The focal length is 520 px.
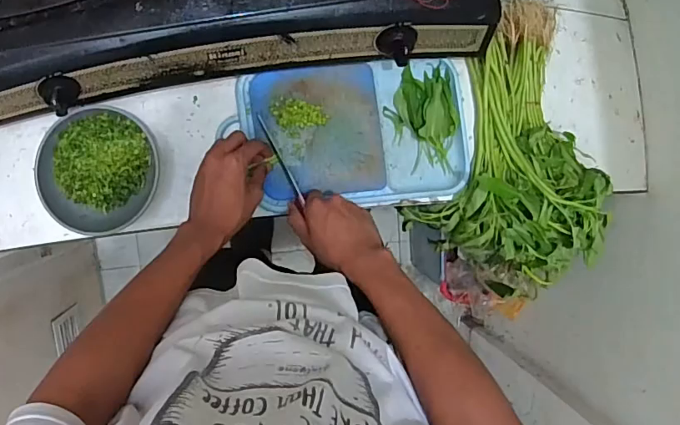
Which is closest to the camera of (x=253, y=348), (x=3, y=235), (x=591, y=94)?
(x=253, y=348)

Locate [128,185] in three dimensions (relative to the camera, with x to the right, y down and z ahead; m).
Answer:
(-0.270, -0.039, 0.623)

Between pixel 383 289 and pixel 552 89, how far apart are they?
18.64 inches

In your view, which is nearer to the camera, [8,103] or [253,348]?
[253,348]

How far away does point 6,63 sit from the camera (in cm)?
49.8

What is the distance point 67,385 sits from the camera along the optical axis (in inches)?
13.67

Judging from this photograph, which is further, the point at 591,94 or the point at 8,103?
the point at 591,94

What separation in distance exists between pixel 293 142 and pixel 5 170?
408 mm

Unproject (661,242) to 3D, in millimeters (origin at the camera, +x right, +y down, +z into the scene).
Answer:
(582, 27, 787)

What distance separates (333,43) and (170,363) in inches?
17.00

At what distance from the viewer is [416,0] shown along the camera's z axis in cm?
59.1

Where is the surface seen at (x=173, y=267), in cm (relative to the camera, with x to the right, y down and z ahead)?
(-16.6, 5.4, 49.6)

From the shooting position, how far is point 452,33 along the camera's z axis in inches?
25.68

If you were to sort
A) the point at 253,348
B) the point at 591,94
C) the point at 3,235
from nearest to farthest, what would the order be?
the point at 253,348
the point at 3,235
the point at 591,94

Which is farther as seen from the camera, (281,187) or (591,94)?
(591,94)

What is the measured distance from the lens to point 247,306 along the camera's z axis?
451 millimetres

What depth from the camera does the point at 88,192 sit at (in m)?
0.609

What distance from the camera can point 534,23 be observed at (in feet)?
2.313

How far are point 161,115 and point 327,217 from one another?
0.267 meters

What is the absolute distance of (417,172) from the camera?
71.7cm

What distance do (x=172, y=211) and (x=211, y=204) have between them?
6.57 inches

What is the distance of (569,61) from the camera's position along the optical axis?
77.0 centimetres

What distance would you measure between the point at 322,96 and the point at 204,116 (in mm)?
159
